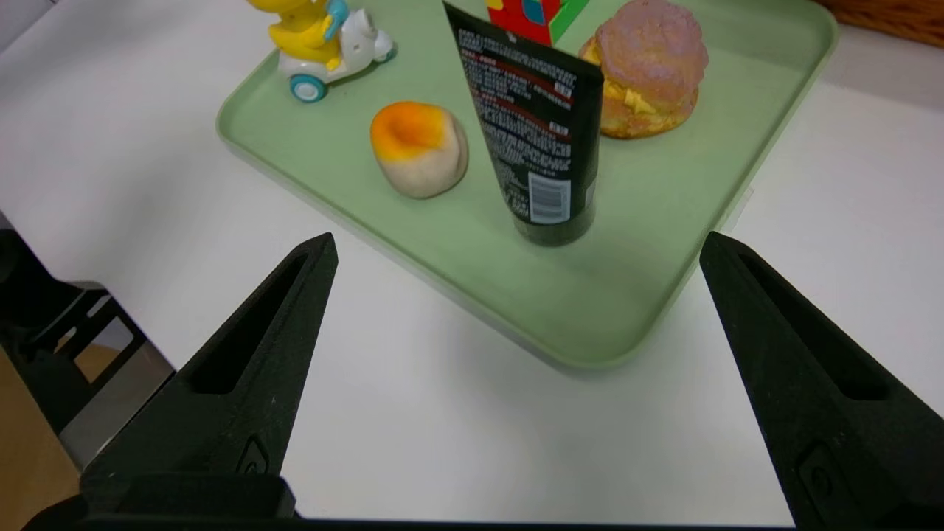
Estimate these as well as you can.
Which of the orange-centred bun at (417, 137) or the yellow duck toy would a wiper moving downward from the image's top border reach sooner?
the yellow duck toy

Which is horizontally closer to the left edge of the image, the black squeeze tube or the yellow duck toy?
the yellow duck toy

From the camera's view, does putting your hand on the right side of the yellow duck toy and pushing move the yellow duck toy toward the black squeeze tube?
no

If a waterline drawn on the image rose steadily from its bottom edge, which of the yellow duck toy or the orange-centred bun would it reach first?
the orange-centred bun

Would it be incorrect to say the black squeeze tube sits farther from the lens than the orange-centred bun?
yes

